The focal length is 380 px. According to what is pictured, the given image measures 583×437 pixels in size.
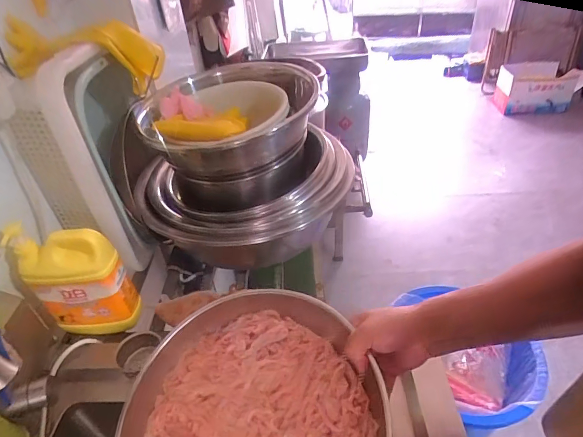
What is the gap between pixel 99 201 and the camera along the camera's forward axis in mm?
685

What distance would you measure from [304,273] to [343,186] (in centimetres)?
35.3

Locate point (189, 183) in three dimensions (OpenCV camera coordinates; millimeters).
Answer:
(-192, -66, 713)

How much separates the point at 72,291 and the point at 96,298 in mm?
38

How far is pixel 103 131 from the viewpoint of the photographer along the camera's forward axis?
922mm

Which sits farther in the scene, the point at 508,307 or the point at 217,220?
the point at 217,220

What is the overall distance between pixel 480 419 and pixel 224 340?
707mm

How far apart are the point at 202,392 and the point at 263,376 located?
94 mm

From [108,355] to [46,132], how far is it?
0.391m

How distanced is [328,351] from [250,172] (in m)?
0.333

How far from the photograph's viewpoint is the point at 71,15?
0.795 m

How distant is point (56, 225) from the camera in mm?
721

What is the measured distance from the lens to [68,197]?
0.695 meters

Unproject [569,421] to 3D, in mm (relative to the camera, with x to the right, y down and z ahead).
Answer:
(178, 130, 250)

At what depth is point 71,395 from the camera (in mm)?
609

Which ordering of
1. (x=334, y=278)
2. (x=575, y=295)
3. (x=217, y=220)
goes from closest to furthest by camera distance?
(x=575, y=295) → (x=217, y=220) → (x=334, y=278)

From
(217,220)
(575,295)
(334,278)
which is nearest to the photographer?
(575,295)

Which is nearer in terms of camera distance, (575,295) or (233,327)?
(575,295)

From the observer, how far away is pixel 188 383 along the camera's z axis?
53.9 centimetres

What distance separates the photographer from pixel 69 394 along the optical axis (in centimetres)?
61.2

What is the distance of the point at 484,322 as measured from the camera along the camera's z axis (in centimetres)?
43.4

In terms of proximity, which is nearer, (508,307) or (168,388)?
(508,307)

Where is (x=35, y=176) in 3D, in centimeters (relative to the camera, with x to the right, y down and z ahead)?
(-46.2, -7.6, 67.7)
